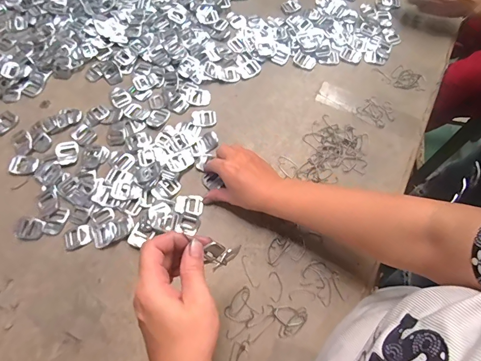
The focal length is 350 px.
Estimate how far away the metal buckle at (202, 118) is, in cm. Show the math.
Edge pixels: (192, 118), (217, 118)
True size: about 4.1 cm
Size in the image = 217 - 192 = 25 px
Distance = focal length * true size / size in the image = 350 * 4.1 / 25 = 57.4 cm
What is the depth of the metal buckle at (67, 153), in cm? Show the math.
Edge pixels: (54, 149), (79, 149)
True size: about 3.8 cm
Size in the image = 79 - 54 = 25 px
Distance = focal length * true size / size in the image = 350 * 3.8 / 25 = 53.2 cm
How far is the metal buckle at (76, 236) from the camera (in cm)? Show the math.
Edge pixels: (65, 243), (91, 232)
True size: about 3.9 cm
Size in the image = sqrt((91 - 65)^2 + (243 - 232)^2) = 28 px
Distance = focal length * true size / size in the image = 350 * 3.9 / 28 = 48.8 cm
